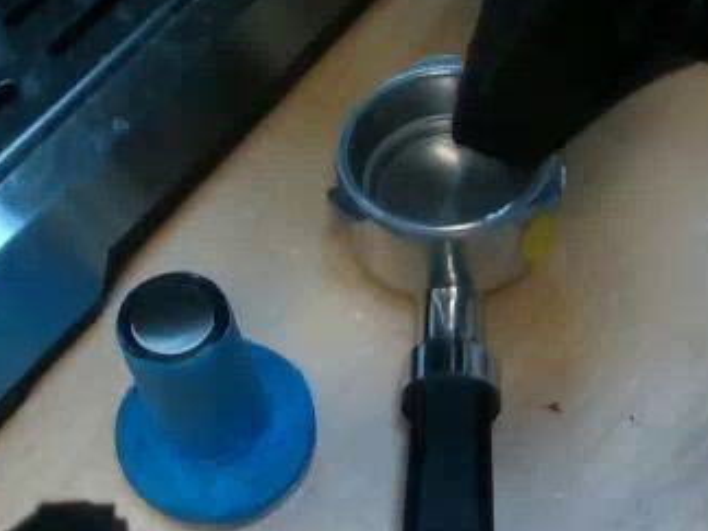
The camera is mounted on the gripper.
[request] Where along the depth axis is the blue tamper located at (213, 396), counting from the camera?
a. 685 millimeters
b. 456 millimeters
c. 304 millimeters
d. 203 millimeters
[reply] c
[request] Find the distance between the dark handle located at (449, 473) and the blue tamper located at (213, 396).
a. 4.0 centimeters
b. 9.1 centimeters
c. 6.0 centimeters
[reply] c
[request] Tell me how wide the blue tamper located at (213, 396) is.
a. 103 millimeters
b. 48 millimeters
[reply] b
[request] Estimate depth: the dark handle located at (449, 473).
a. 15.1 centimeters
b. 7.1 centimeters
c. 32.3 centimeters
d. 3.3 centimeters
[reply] c
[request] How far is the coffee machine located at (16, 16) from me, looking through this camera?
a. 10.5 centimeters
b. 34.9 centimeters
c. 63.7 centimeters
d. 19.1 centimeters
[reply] b
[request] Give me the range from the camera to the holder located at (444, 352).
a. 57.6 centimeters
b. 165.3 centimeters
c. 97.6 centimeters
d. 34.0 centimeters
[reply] d
